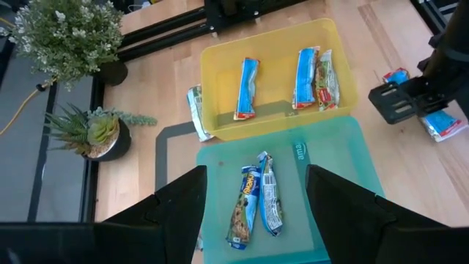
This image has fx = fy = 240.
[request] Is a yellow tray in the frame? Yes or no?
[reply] yes
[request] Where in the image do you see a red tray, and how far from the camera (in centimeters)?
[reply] I don't see any red tray in this image.
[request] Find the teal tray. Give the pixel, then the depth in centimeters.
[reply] (x=344, y=158), 39.4 cm
